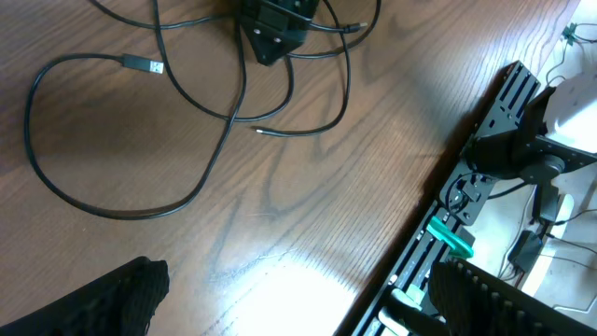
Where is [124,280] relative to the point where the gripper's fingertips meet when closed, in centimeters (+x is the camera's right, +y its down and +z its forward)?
(-4.7, -0.3, -1.4)

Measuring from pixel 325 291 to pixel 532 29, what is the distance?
0.60 m

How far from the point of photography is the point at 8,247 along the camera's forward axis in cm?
28.9

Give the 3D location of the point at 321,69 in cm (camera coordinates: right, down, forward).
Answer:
(2.8, -13.6, 41.6)

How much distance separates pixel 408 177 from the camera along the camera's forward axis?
43.4 centimetres

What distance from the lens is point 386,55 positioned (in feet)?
1.48

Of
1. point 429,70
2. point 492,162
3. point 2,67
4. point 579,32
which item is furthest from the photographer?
point 579,32

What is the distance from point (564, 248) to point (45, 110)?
2195mm

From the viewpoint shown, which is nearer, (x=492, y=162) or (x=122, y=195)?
(x=122, y=195)

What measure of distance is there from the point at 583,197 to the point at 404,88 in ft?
6.51

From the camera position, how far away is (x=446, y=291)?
97mm

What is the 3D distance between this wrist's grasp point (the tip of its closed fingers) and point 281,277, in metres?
0.28

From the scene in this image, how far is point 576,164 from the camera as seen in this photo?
328 mm

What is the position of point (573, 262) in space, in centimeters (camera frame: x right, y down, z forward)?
(147.3, 51.0, 162.2)

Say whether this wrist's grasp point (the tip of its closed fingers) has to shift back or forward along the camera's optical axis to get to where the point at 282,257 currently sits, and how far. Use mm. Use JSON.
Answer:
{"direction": "forward", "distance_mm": 270}

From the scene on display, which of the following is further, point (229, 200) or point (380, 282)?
point (380, 282)

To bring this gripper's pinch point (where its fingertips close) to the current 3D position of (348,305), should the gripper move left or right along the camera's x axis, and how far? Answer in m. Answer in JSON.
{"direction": "right", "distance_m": 0.061}

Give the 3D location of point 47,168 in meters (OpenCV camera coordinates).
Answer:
(-0.260, 0.000, 0.307)

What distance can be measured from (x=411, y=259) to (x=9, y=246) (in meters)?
0.44

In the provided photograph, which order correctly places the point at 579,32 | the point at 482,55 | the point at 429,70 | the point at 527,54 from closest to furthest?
the point at 429,70, the point at 482,55, the point at 527,54, the point at 579,32

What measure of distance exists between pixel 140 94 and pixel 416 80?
382 mm

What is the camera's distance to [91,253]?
0.31m

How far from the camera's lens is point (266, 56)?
13.32 inches

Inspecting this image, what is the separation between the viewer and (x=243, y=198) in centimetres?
36.2

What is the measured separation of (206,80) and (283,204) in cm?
17.8

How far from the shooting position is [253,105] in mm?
381

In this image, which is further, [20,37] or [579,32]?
[579,32]
